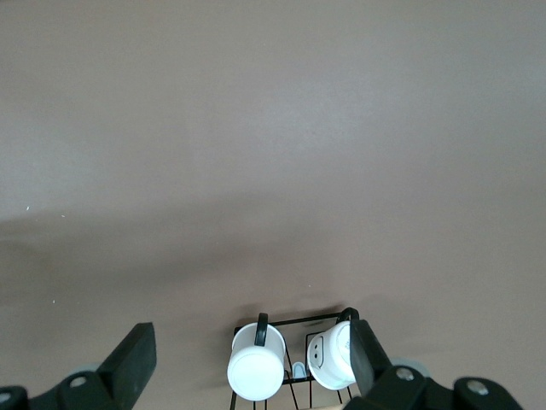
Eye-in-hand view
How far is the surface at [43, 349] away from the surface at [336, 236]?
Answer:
Approximately 619 millimeters.
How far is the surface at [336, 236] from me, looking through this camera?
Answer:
Its depth is about 613 millimeters.
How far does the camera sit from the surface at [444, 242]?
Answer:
Approximately 615 millimeters.
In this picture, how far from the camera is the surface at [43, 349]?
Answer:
About 649 millimeters.
